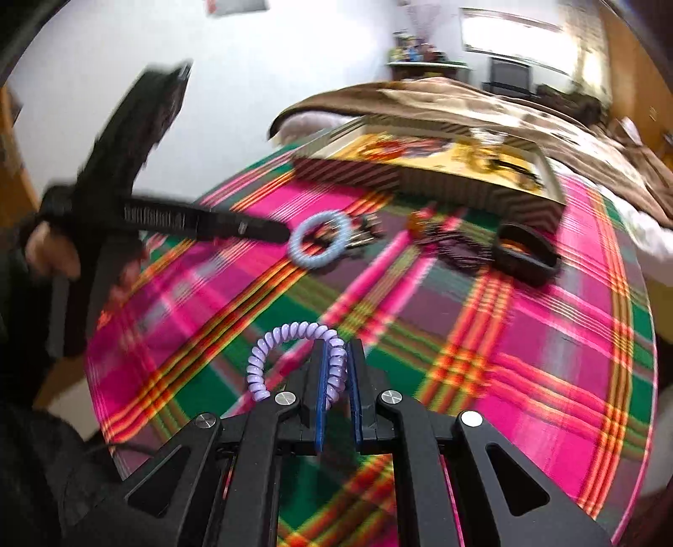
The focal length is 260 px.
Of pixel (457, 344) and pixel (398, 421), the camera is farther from pixel (457, 344).
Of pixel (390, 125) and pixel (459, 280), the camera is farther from pixel (390, 125).
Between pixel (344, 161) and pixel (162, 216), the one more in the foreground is pixel (162, 216).
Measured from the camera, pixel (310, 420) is 6.7 centimeters away.
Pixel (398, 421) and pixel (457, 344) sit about 8.9 centimeters from each other.
